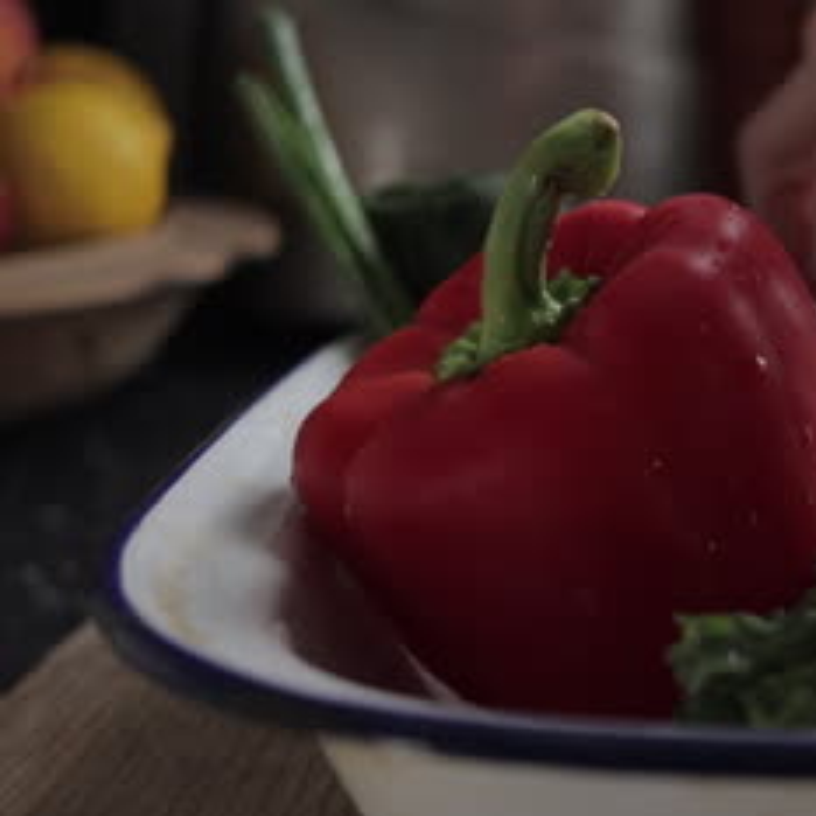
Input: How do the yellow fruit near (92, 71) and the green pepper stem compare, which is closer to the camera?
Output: the green pepper stem
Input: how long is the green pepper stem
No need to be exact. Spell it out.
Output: five centimetres
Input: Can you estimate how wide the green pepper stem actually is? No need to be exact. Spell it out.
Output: one centimetre
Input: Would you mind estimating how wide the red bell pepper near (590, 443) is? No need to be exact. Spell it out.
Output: eight centimetres
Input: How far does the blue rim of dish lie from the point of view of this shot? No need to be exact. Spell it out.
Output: forty-five centimetres
